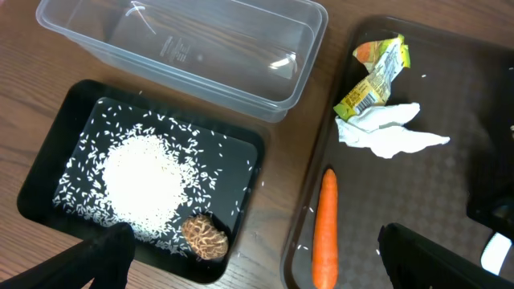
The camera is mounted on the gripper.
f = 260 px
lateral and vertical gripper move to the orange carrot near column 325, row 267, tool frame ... Right: 7.7 cm / down: 18.7 cm
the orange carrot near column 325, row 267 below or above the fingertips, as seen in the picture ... Below
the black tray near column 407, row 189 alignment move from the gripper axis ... Right: 19.5 cm / down: 13.1 cm
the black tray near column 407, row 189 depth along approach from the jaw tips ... 21.0 cm
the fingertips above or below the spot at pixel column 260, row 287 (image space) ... Above
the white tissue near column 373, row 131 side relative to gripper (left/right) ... Right
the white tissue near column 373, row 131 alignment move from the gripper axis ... Right: 14.4 cm / down: 5.6 cm
